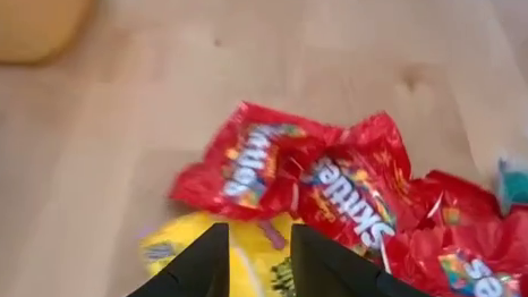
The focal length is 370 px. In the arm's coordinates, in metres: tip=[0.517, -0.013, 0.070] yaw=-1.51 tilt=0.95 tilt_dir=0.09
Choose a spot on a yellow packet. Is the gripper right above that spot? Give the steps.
Yellow packet: pixel (253, 290)
Where the gripper would land: (262, 296)
Offset right in the picture ≈ -0.004 m
Offset up in the picture ≈ 0.002 m
Picture right, in the arm's axes = (cos(yaw), sin(yaw)) = (cos(-1.51), sin(-1.51)) = (0.061, -0.998)
Picture up, in the arm's axes = (-sin(yaw), cos(yaw)) = (0.998, 0.061)
Move = offset right * picture right + offset up * picture up = -0.004 * (0.061, -0.998) + 0.002 * (0.998, 0.061) = (0.002, 0.004) m
Goal = tip + move = (0.517, -0.013) + (0.002, 0.004) = (0.519, -0.009) m
Distance to move = sqrt(0.002^2 + 0.004^2) = 0.004 m
Lined up (within 0.02 m)? 0.004 < 0.02, so yes
